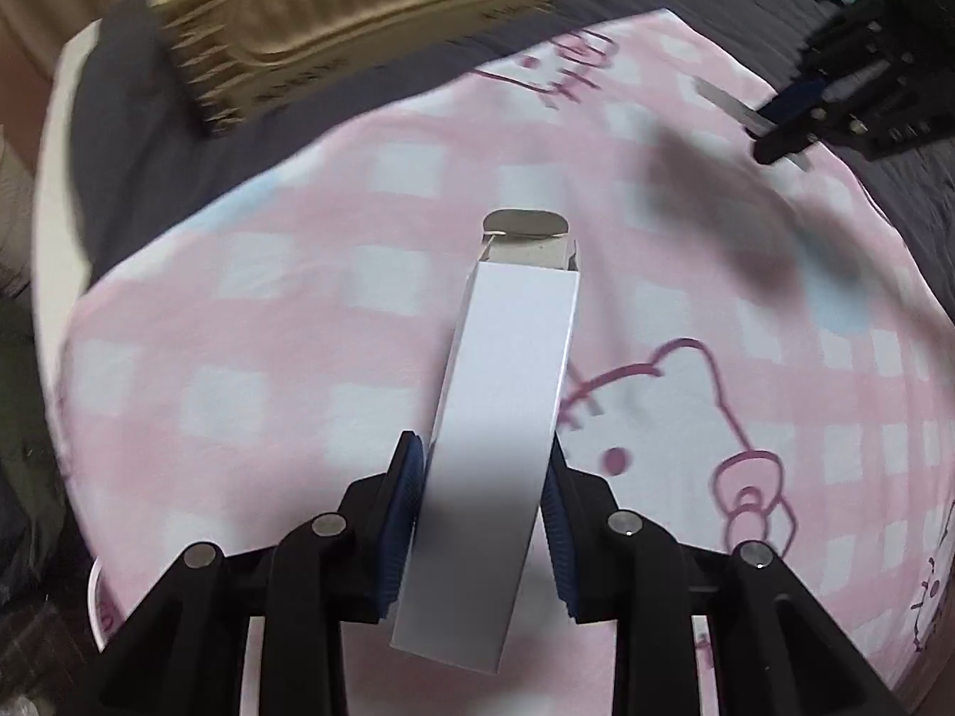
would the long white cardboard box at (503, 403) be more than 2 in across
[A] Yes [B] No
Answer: B
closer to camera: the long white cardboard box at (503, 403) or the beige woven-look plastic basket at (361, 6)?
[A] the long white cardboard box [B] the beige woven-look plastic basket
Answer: A
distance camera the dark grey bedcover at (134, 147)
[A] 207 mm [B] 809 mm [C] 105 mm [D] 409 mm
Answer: A
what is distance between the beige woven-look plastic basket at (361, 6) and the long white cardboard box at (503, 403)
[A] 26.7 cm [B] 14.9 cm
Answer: A
